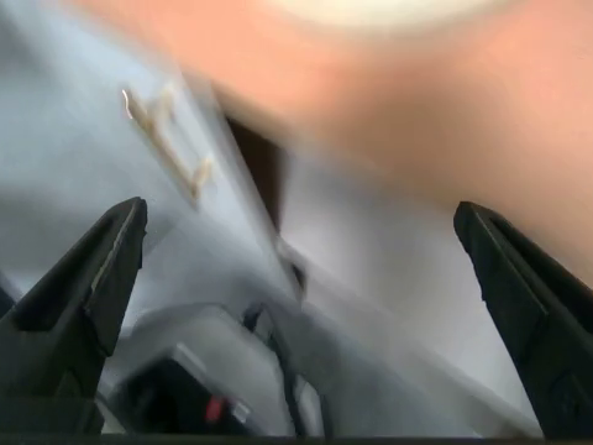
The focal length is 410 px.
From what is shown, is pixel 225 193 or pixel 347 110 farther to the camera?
pixel 225 193

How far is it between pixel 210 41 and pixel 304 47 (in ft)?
0.207

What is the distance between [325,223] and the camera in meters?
0.575

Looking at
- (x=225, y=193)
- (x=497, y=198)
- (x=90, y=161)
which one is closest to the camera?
(x=497, y=198)

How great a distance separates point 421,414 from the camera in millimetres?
816

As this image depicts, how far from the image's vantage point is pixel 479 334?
1.591 ft

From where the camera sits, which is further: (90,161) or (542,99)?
(90,161)

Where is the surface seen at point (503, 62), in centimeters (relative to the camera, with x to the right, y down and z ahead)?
(10.8, -8.4, 21.6)

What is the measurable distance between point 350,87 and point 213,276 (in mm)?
856

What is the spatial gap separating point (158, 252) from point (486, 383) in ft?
2.784

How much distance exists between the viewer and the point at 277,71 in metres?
0.237

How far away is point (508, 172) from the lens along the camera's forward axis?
189 millimetres

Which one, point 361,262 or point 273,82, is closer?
point 273,82

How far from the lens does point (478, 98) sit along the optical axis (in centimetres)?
21.0

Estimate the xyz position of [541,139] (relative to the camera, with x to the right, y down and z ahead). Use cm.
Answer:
(11.5, -3.9, 19.6)

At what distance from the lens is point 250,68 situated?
241 millimetres

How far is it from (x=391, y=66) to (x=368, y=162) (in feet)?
0.203

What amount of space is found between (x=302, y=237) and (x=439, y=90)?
372 mm

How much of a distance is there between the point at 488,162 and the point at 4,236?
2.632 feet

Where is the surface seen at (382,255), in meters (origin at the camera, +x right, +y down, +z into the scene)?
(0.114, 0.043, 0.546)

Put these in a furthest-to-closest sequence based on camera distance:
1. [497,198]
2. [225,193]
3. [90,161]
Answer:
[90,161], [225,193], [497,198]

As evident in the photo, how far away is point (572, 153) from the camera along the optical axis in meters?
0.190

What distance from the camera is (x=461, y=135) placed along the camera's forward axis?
20.1 centimetres
